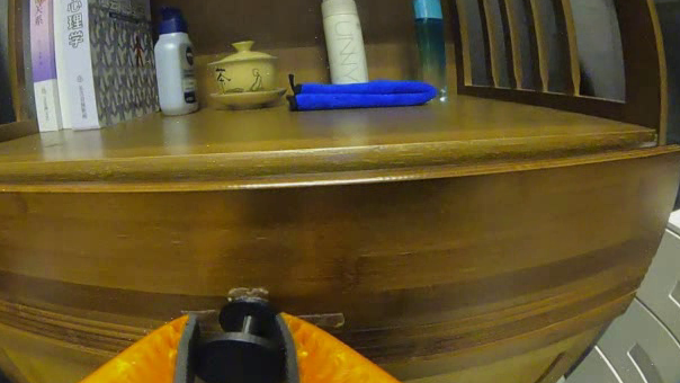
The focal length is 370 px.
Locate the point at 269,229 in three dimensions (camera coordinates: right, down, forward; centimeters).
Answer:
(-2.9, 1.8, 15.1)

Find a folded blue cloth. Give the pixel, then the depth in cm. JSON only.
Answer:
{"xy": [363, 95], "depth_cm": 33.9}

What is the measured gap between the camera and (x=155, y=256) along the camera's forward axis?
0.490 feet

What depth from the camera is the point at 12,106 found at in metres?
0.259

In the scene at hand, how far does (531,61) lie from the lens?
316mm

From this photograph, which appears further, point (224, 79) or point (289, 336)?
point (224, 79)

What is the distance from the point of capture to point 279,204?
148 millimetres

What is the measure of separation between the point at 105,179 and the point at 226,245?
0.231 feet

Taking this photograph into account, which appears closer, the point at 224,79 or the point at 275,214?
the point at 275,214

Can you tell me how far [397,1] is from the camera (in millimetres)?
456

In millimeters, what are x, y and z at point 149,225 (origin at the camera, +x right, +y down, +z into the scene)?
(-82, 19, 145)

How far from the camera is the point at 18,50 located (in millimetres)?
247

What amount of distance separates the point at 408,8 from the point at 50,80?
0.474 meters

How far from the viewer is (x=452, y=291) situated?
17.2 centimetres

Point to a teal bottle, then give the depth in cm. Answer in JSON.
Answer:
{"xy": [429, 39], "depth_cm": 39.0}

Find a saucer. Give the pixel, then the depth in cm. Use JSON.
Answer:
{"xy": [247, 103], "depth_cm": 36.7}

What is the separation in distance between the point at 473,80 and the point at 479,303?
388 mm

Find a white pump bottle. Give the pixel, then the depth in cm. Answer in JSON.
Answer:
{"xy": [342, 28], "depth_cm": 38.3}

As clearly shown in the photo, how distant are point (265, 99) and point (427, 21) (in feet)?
0.713

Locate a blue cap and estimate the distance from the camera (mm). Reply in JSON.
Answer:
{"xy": [173, 21], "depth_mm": 329}

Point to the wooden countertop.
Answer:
[293, 144]

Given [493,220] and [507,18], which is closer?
[493,220]

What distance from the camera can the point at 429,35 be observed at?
388mm
